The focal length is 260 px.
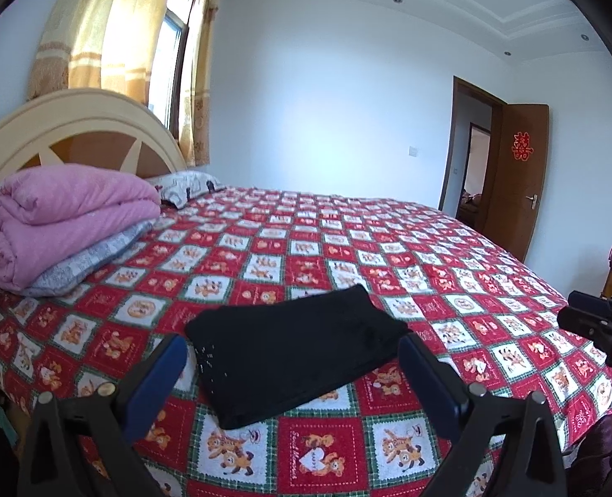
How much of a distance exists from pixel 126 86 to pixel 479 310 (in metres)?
1.586

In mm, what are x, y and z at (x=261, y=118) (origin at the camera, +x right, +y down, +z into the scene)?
(-398, -1227, 2162)

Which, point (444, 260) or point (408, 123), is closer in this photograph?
point (444, 260)

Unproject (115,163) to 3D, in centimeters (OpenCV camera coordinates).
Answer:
(-85.0, -39.9, 86.8)

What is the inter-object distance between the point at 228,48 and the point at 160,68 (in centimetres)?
96.0

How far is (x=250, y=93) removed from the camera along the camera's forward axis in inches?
81.01

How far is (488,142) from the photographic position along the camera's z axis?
353.5 cm

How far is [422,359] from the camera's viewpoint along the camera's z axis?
88 millimetres

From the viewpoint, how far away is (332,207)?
123.9 centimetres

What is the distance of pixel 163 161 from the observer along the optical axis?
1.305m

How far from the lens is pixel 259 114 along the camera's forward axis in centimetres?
214.4

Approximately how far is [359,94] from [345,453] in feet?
8.516

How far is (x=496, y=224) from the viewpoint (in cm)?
240.5

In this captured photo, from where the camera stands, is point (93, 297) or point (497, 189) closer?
point (93, 297)

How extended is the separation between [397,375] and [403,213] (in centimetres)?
121.9

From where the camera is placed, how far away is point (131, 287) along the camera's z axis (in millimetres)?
396

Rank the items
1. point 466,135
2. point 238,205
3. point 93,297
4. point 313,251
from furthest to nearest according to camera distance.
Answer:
point 466,135 > point 238,205 > point 313,251 > point 93,297

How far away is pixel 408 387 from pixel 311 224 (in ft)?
2.257

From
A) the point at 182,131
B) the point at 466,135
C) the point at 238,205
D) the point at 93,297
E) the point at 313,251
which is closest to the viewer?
the point at 93,297

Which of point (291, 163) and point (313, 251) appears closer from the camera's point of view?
point (313, 251)

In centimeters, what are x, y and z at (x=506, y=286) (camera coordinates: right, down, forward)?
(63.1, 10.7, 60.8)

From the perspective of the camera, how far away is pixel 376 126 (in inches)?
87.72

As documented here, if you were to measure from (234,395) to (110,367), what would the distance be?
0.187m
